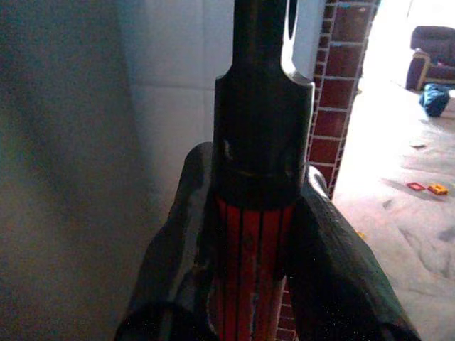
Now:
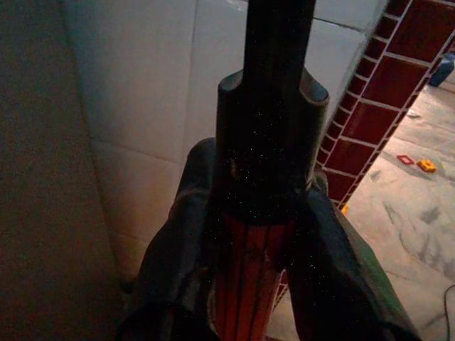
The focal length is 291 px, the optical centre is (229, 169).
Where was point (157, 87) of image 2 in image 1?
hidden
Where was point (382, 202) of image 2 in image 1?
[398, 227]
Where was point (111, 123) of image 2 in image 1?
[161, 183]
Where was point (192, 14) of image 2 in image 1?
[205, 112]
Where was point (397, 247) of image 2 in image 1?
[418, 267]
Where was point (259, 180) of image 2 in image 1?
moved
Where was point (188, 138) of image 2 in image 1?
hidden
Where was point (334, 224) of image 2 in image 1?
on the gripper
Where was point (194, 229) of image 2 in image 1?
on the gripper
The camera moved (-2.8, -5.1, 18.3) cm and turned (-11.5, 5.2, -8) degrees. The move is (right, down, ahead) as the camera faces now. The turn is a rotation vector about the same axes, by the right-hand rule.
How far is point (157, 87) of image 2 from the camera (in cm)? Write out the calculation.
Match in image 1: hidden, so can't triangulate
Estimated depth ~ 34.8 cm
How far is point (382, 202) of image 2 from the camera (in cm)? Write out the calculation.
Match in image 1: (398, 227)
Lens distortion: small
Corrected for the turn = (398, 227) rotated by (11.5, -5.2, 8) degrees = (356, 186)
Parallax in x = 356 - 382 = -26 px
Pixels from centre = 356 - 229 = 127 px
Depth = (focal length * move right - pixels from centre * move ahead) / parallax = (291 * (-2.8) - 127 * 18.3) / (-26) = (-814.8 - 2324.1) / (-26) = -3138.9 / (-26) = 120.7 cm
